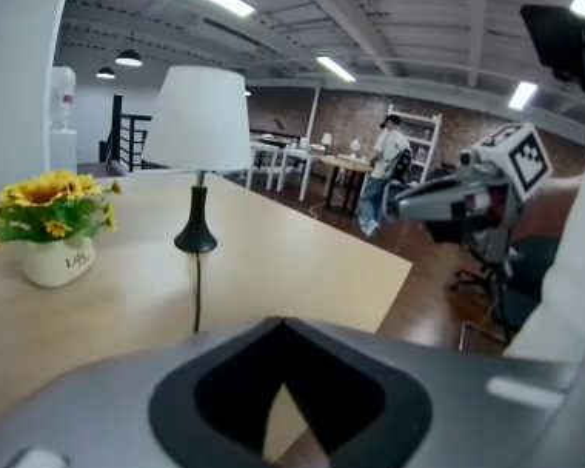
Which one is more in the foreground, point 336,26 or the lamp at 200,123?

The lamp at 200,123

Please tell me the depth of point 66,259 as seen from the camera.

0.27 m

Does point 228,19 lie farther from the camera than point 444,119?

No

closer one? point 471,294 / point 405,82

Point 471,294

what's the real distance point 66,259 to the lamp at 200,123

0.31 m

What's the range from the camera to point 187,33?

3.33 m

